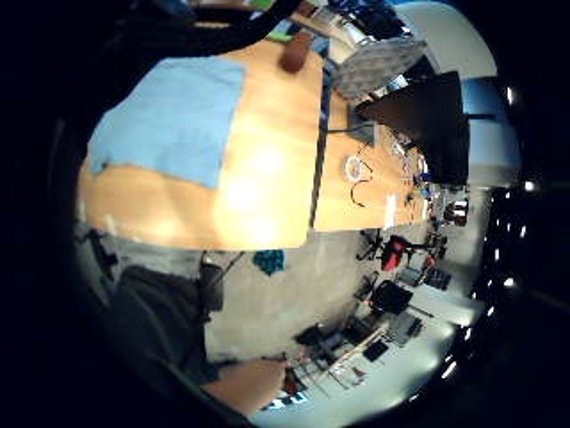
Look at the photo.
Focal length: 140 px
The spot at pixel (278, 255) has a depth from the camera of 132.0 cm.
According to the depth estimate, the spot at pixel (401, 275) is 284.0 cm from the camera.
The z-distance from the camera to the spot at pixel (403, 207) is 96.8 cm.
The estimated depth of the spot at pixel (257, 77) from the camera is 36.1 cm.
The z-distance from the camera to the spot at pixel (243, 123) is 36.7 cm.
